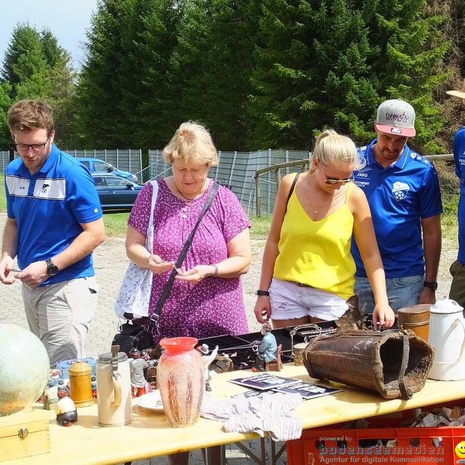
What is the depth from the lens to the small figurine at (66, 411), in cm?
215.0
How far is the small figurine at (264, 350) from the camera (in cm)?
266.6
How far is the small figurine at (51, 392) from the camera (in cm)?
227.0
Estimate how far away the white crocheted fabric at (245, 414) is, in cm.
212.9
